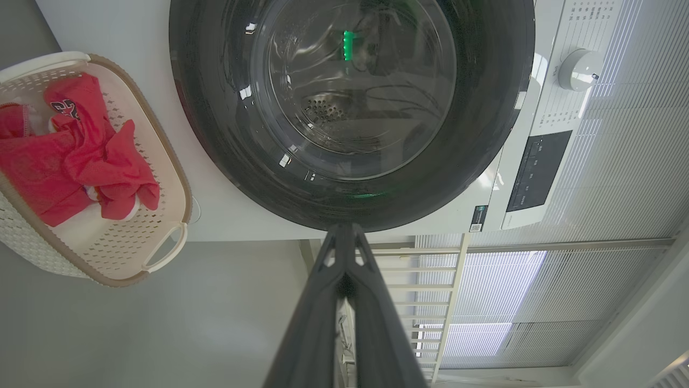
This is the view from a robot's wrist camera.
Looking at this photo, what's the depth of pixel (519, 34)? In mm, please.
306 mm.

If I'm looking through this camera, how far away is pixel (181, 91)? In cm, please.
37.0 cm.

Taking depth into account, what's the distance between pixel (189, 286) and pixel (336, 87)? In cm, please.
63.6 cm.

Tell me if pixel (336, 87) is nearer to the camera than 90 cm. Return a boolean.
True

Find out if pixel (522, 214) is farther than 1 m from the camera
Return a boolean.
False

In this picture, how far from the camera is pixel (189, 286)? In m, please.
0.681 m.

